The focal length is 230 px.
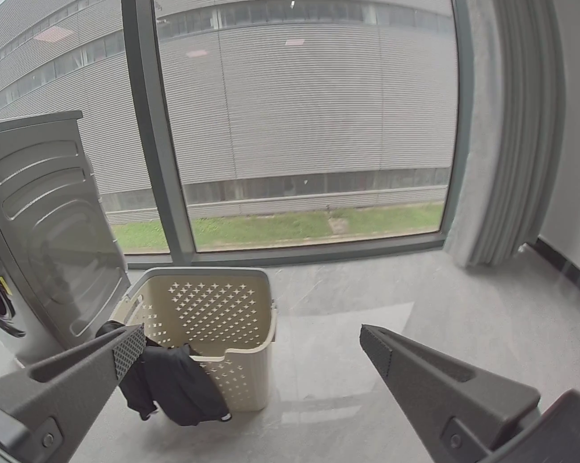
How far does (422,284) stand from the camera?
102.8cm

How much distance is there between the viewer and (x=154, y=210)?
3.358ft

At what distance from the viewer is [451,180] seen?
1.171 m

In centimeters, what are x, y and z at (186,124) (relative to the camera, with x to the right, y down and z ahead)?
(-44.8, -47.6, 88.8)

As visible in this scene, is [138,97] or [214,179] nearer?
[138,97]

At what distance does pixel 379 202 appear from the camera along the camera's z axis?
1.202 m

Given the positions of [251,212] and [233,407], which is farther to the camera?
[251,212]

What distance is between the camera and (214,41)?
2.409ft

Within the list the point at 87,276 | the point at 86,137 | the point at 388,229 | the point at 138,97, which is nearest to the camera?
the point at 87,276

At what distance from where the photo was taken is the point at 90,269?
0.533 m

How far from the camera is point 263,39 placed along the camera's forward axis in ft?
2.502

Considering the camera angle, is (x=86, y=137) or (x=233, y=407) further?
(x=86, y=137)

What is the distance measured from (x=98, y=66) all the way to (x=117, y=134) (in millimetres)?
340

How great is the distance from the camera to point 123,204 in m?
0.993

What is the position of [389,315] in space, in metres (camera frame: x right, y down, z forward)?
(0.402, 0.335, 0.890)

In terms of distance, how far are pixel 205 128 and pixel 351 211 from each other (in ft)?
2.713

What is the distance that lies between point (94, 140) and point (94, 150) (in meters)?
0.054

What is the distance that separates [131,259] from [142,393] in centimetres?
95.5

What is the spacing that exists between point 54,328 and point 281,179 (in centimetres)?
102.1

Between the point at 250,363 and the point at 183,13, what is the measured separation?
1246mm

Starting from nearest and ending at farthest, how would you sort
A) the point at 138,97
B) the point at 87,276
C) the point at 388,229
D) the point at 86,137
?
the point at 87,276 < the point at 138,97 < the point at 86,137 < the point at 388,229

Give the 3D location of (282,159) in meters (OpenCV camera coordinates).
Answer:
(-0.031, -0.330, 1.031)

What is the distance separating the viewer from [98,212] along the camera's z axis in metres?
0.578
